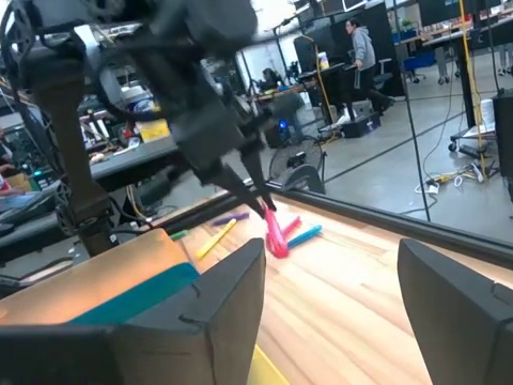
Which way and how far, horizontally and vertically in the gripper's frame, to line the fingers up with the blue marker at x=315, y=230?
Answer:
right by 12 mm and down by 191 mm
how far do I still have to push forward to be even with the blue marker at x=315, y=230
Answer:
400 mm
